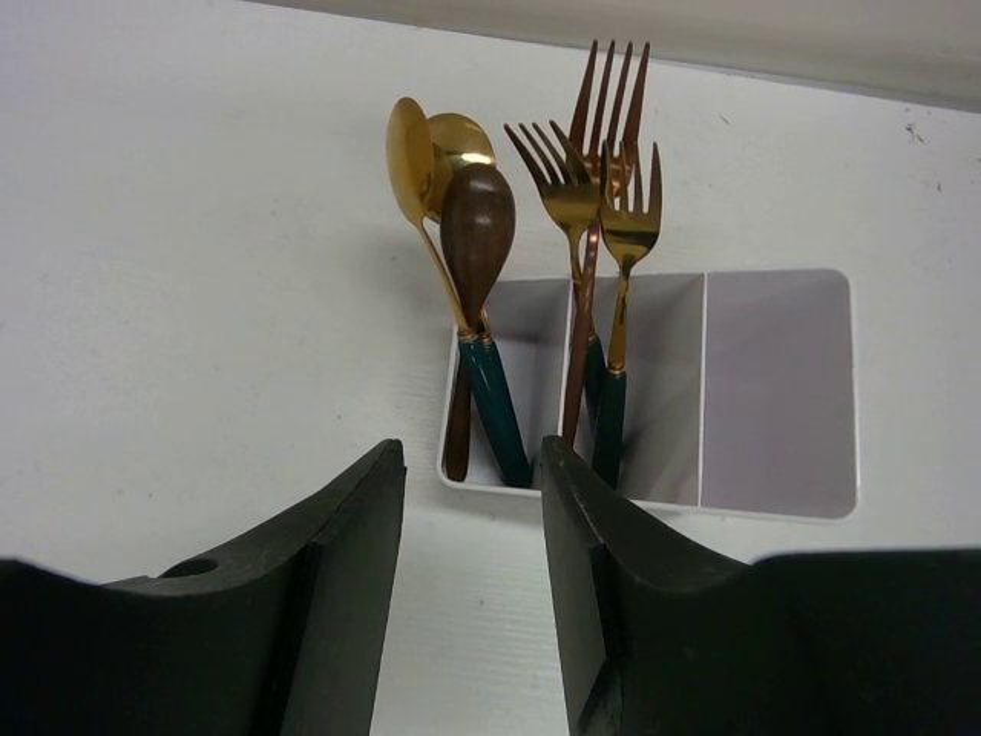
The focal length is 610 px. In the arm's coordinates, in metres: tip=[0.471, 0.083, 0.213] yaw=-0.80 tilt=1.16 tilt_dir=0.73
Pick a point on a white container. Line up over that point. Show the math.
White container: pixel (744, 328)
Spot straight below the gripper: (460, 491)
Offset right in the image ≈ 0.130 m
Offset up in the image ≈ 0.073 m
Image right, in the arm's axes = (cos(yaw), sin(yaw)) = (cos(-0.80), sin(-0.80)) = (0.697, -0.717)
Image up, in the arm's axes = (-sin(yaw), cos(yaw)) = (0.717, 0.697)
Move = offset right × image right + offset up × image up = 0.130 × (0.697, -0.717) + 0.073 × (0.717, 0.697) = (0.143, -0.042) m
Target = tip + move = (0.471, 0.083) + (0.143, -0.042) = (0.614, 0.041) m
Distance to move = √(0.143² + (-0.042)²) = 0.149 m
Lined up to begin with (within 0.02 m)? 0.149 ≥ 0.02, so no
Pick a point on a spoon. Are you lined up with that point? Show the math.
Spoon: pixel (479, 207)
Spot straight below the gripper: (460, 491)
Offset right in the image ≈ 0.005 m
Offset up in the image ≈ 0.112 m
Image right, in the arm's axes = (cos(yaw), sin(yaw)) = (cos(-0.80), sin(-0.80)) = (0.697, -0.717)
Image up, in the arm's axes = (-sin(yaw), cos(yaw)) = (0.717, 0.697)
Move = offset right × image right + offset up × image up = 0.005 × (0.697, -0.717) + 0.112 × (0.717, 0.697) = (0.084, 0.074) m
Target = tip + move = (0.471, 0.083) + (0.084, 0.074) = (0.555, 0.157) m
Distance to move = √(0.084² + 0.074²) = 0.112 m
Lined up (within 0.02 m)? 0.112 ≥ 0.02, so no
